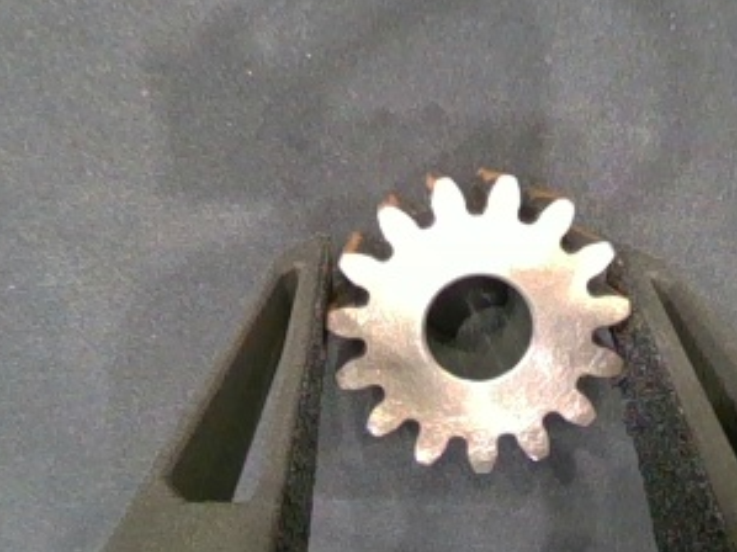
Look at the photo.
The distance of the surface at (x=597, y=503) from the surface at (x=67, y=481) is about ten centimetres.
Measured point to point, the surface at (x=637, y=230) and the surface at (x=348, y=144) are five centimetres apart.
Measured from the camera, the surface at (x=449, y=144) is thirteen centimetres away.
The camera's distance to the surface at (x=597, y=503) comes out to fifteen centimetres.
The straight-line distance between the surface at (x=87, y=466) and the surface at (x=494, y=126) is nine centimetres.
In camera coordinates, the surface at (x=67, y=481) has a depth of fourteen centimetres.
